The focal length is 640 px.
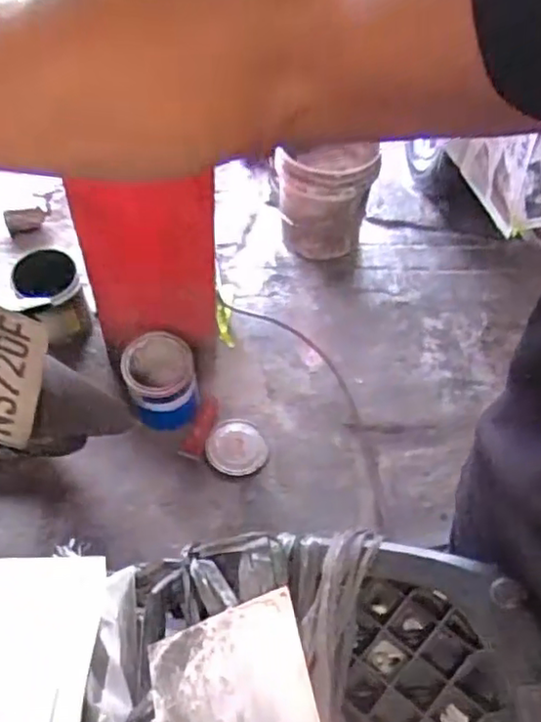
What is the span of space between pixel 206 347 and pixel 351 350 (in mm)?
376

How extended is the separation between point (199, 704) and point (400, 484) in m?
1.237

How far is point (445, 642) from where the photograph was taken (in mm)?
390

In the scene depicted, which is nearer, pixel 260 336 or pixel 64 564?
pixel 64 564

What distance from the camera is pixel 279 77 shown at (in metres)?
0.321

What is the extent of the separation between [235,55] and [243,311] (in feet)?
4.611

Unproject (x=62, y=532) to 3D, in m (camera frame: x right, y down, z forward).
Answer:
(-0.478, 0.404, 1.394)

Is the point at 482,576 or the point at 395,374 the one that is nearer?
the point at 482,576

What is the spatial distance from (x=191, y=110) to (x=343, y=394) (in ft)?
4.374

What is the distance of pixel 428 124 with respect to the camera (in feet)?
1.080

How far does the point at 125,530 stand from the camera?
4.608 feet

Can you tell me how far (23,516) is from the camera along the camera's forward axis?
138.0 cm

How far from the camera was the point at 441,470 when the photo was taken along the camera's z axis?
60.95 inches

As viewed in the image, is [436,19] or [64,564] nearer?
[436,19]

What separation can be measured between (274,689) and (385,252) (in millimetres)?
1657

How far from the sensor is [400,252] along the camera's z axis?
1916 millimetres

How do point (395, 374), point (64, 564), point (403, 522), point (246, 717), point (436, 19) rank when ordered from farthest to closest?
point (395, 374), point (403, 522), point (64, 564), point (246, 717), point (436, 19)

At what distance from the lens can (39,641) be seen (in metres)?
0.506

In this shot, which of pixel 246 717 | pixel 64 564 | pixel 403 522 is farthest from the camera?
pixel 403 522

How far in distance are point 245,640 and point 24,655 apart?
234 millimetres

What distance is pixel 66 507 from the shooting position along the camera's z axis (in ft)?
4.561

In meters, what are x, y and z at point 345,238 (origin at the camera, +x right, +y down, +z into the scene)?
(0.211, -0.331, 1.922)

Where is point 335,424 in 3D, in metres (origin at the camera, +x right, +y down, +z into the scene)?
(0.158, 0.172, 1.578)
